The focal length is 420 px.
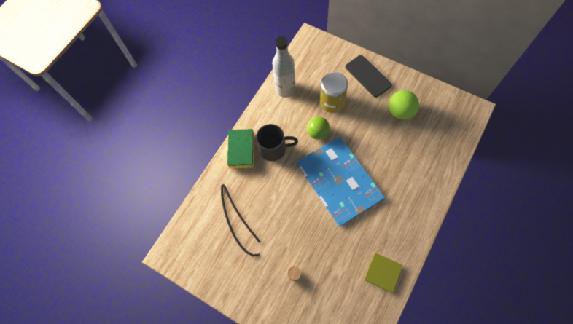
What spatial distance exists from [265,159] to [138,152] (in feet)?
3.741

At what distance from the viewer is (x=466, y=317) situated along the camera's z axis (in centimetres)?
176.6

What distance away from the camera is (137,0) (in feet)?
8.103

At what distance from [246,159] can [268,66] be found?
1208mm

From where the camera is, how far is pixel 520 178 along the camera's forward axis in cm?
197.5

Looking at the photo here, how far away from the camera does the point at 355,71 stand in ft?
4.201

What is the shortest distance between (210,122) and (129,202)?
0.554 metres

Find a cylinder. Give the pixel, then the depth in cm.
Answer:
(294,273), 105.5 cm

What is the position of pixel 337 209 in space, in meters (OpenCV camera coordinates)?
(0.137, 0.126, 1.122)

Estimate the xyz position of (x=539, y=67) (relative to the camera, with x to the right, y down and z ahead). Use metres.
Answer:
(1.308, -0.491, 2.190)

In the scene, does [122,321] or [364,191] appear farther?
[122,321]

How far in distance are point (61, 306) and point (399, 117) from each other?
1.653m

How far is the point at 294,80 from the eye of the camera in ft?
3.979

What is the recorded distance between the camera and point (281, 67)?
1.128 metres

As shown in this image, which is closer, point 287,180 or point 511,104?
point 287,180

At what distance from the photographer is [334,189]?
114.3 cm

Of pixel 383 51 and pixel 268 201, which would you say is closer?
pixel 268 201

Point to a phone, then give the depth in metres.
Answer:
[368,76], 1.273 metres

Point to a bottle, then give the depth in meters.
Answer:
[283,69], 1.133 meters

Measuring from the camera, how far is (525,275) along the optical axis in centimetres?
181.7

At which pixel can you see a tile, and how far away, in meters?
(383, 272), 1.060 meters
